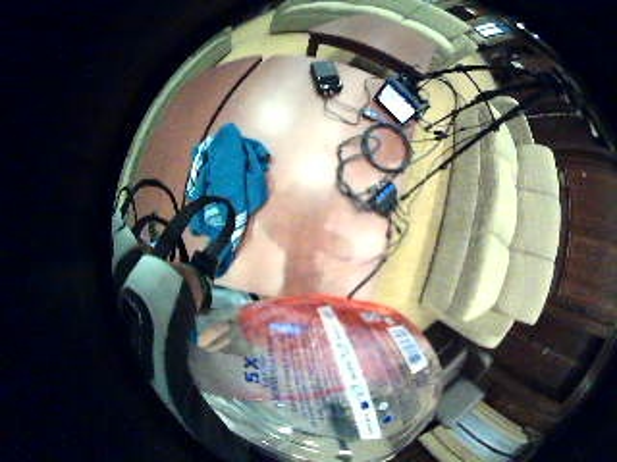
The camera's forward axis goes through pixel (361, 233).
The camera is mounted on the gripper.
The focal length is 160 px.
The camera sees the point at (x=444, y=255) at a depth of 88 cm.
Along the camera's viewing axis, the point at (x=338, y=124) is 34 cm out.
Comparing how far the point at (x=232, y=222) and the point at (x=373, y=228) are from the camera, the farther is the point at (x=373, y=228).
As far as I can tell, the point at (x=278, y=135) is 30 cm from the camera.
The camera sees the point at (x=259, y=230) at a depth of 31 cm.
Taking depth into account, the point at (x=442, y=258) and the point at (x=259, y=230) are 95 cm apart.
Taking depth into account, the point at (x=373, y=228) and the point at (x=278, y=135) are 33 cm apart.
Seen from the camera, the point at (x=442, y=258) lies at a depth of 89 cm.
